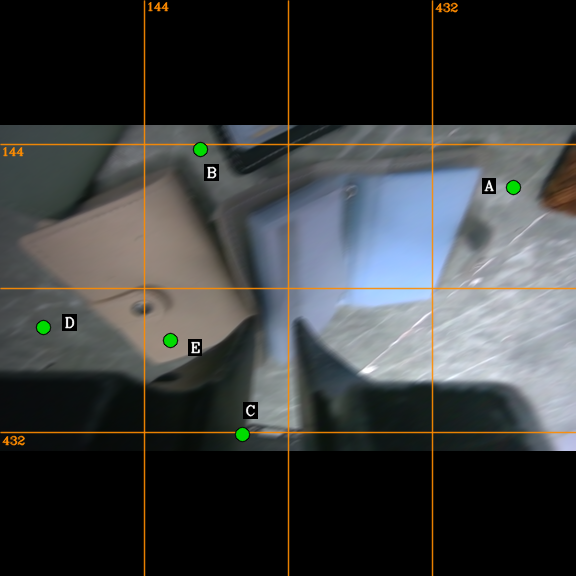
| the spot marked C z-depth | 4.2 in |
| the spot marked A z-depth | 7.1 in |
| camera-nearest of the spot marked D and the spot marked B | the spot marked B |
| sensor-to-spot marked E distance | 7.1 in |
